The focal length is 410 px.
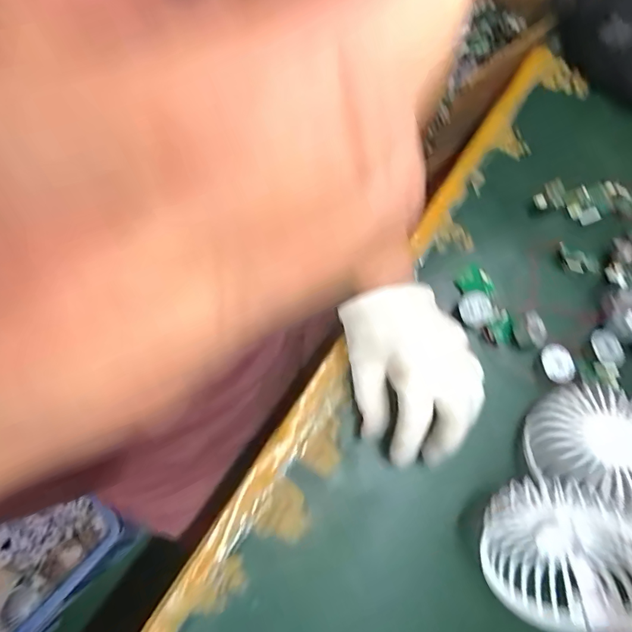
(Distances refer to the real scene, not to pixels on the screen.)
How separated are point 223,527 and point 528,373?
0.26m

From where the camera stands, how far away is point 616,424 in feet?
0.88

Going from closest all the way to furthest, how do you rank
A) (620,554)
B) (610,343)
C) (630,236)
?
1. (620,554)
2. (610,343)
3. (630,236)

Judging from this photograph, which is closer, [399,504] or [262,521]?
[262,521]

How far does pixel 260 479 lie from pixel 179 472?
0.12 meters

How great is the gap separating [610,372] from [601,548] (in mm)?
124

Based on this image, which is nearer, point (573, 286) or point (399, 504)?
point (573, 286)

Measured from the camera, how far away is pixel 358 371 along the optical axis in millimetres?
284

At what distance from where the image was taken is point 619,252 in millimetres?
345

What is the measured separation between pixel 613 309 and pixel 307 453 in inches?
10.64

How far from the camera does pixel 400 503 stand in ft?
1.45

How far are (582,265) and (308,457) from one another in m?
0.28

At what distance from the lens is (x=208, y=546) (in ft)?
0.90

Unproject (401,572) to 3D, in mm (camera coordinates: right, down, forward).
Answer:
(86, 257, 408)

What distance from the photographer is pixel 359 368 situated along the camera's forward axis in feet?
0.93

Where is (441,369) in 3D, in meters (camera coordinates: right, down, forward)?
(0.082, 0.035, 0.267)

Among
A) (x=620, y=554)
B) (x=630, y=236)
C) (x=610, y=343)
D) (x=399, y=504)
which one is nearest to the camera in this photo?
(x=620, y=554)

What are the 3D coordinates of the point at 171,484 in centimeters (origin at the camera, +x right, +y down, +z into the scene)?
(-12.9, 15.0, 36.4)

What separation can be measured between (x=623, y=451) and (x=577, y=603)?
99mm

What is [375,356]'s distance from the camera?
273mm

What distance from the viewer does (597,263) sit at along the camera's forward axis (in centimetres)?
34.1

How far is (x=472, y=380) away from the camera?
0.27 m

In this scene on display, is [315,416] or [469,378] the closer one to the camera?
[469,378]
